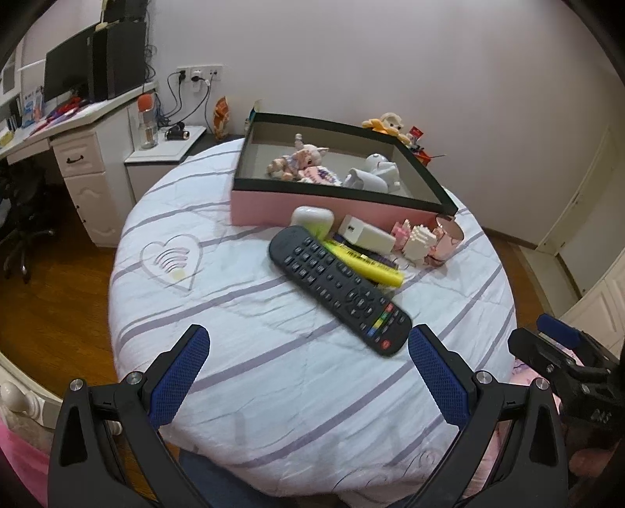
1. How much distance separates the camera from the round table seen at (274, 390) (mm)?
152 millimetres
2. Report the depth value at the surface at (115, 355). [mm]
157 millimetres
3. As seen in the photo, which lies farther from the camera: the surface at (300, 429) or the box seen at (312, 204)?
the box seen at (312, 204)
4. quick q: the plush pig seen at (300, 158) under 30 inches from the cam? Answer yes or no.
yes
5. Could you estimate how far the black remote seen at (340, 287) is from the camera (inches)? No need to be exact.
8 inches
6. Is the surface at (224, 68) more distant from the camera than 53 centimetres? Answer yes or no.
yes
